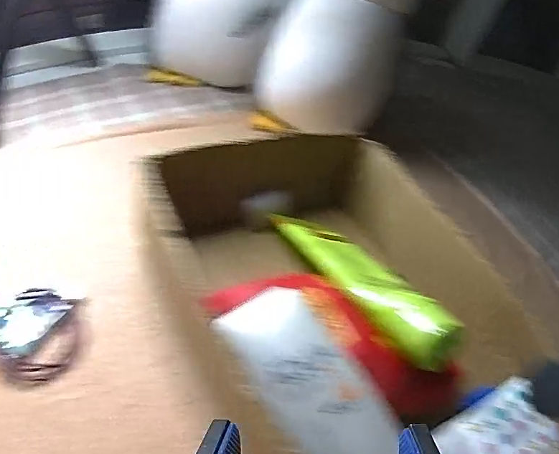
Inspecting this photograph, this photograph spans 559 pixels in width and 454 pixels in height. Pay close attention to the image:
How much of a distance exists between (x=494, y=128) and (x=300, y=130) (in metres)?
0.39

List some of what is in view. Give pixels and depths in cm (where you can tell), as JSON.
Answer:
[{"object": "coiled cable", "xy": [45, 358]}, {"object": "box", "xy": [447, 229], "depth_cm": 27.6}]

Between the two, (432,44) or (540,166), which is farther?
(432,44)

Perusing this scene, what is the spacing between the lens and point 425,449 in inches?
3.59

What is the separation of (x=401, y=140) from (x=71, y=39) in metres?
0.40

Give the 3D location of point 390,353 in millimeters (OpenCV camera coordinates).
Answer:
(52, 59, 197)

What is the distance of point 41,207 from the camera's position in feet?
0.94

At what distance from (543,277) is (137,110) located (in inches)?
16.80

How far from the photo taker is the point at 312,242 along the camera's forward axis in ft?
0.86

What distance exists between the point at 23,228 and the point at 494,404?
30.8 centimetres

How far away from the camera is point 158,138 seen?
374 mm

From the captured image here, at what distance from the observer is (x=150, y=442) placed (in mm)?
191

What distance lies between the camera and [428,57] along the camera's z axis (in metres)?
0.82

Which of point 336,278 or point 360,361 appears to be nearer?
point 360,361

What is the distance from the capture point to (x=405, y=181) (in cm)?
29.9

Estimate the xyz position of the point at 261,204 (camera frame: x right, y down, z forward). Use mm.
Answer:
(-12, -16, 299)

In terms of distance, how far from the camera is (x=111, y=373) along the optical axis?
0.21m

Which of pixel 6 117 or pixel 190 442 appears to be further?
pixel 6 117
